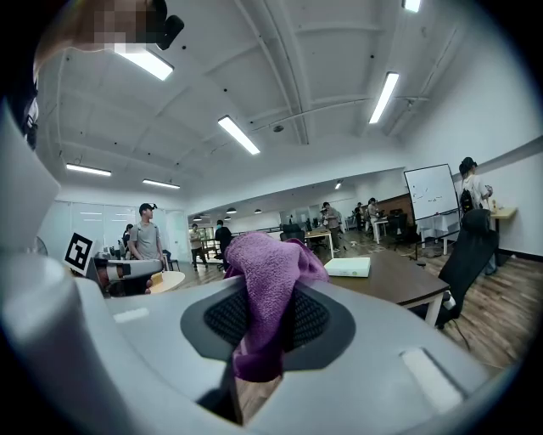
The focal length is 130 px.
- Estimate the distance from the camera to pixel (354, 221).
(A) 2.54 metres
(B) 5.08 metres
- (B)
- In this picture, how far from the camera is pixel (362, 149)?
(A) 2.95 metres
(B) 2.06 metres
(C) 4.23 metres
(D) 1.44 metres
- (A)
- So how far away from us is pixel (368, 244) in this picture?
(A) 0.59 metres
(B) 1.96 metres
(C) 1.08 metres
(D) 3.58 metres
- (D)
- What depth does the camera see pixel (283, 185) at?
(A) 5.86 metres
(B) 2.37 metres
(C) 3.73 metres
- (C)
- What's the z-distance of pixel (172, 133) from the camera?
(A) 4.30 metres
(B) 2.52 metres
(C) 7.32 metres
(D) 1.48 metres
- (B)
- From this vantage point, how far off is pixel (203, 167)?
(A) 2.48 metres
(B) 4.48 metres
- (B)
